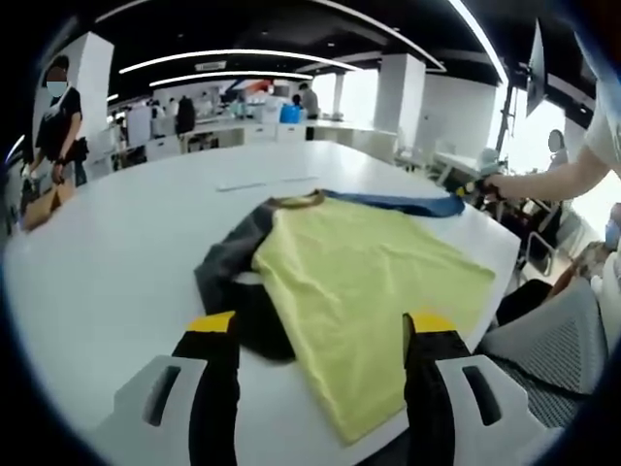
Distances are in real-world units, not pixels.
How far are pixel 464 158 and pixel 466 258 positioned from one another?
2526 millimetres

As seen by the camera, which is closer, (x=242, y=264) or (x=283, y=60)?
(x=242, y=264)

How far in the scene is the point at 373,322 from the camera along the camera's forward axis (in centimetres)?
21.3

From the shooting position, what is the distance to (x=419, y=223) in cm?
41.6

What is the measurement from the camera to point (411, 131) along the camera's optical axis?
368.5 cm

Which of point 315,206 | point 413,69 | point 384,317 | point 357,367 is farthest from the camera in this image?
point 413,69

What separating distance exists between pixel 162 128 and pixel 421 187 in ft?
8.109

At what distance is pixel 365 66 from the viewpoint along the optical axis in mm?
4129

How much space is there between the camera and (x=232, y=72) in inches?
172.45

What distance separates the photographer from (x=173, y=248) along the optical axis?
0.287 metres

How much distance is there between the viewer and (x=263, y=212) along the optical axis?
0.368 m

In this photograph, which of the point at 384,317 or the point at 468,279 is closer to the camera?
the point at 384,317

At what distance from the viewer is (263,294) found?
0.726 ft

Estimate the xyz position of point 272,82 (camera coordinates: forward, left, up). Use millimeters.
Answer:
(5115, 1467, 4588)

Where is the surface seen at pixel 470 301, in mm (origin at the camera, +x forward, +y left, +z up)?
(237, -229, -109)

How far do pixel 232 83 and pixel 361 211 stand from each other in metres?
6.612

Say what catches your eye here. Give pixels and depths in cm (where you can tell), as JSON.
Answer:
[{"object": "dark grey sleeve", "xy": [228, 267], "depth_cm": 24.1}, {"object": "white table", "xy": [126, 243]}, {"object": "person", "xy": [58, 120]}, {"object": "blue sleeve", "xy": [403, 203], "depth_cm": 46.7}, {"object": "grey mesh chair", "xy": [543, 340]}]

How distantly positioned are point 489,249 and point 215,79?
687.3 centimetres
